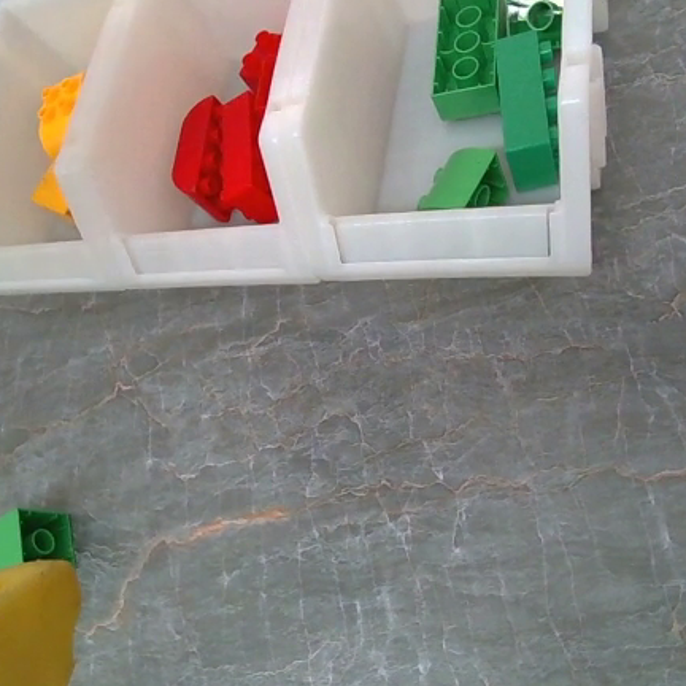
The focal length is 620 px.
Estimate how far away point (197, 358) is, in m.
0.334
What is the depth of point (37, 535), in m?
0.310
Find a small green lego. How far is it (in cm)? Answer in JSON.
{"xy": [24, 535], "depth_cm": 30.5}
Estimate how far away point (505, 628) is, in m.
0.235
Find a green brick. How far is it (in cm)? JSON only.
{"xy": [529, 86], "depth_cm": 26.8}
